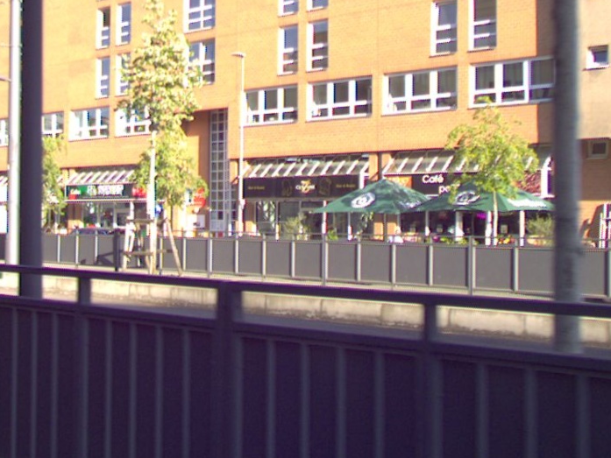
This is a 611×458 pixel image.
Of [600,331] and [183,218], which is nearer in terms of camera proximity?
[600,331]

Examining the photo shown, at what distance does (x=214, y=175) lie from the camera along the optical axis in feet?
149

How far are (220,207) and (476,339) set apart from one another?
35549 mm

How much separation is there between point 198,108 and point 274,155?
2335cm

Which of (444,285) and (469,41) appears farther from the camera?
(469,41)

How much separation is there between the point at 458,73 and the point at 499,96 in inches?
74.5

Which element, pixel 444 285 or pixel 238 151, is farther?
pixel 238 151

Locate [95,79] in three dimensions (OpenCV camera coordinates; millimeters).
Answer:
(-11961, -8264, 48380)

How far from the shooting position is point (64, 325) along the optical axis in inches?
488

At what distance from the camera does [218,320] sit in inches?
522

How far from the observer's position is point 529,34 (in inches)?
1374

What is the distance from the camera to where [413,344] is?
37.0 feet

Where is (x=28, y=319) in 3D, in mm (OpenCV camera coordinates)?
(-4217, 1349, 12936)

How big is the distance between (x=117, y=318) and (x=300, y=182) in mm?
26811

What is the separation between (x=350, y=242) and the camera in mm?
40225

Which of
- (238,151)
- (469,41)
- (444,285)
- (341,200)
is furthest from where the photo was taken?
(238,151)

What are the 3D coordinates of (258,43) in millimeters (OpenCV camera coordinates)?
(-2314, -8714, 41902)

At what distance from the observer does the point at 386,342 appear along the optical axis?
11.4 meters

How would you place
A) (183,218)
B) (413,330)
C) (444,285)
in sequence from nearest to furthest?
(413,330) → (444,285) → (183,218)

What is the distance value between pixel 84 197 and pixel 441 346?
1552 inches

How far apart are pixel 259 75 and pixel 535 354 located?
32668 millimetres

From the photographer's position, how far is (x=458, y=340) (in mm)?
11601

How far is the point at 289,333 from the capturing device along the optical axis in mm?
12009
